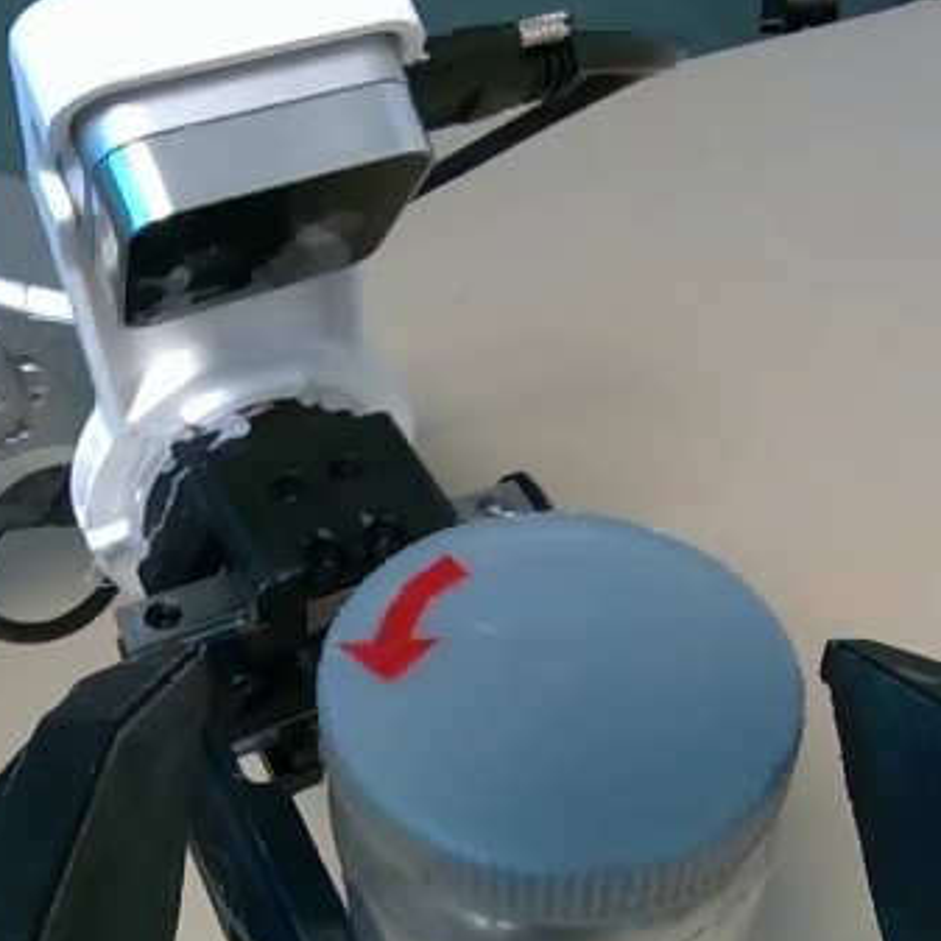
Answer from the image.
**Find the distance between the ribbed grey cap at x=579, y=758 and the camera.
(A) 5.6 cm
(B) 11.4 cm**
(B)

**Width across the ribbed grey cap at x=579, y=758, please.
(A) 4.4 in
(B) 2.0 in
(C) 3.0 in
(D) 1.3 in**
(B)

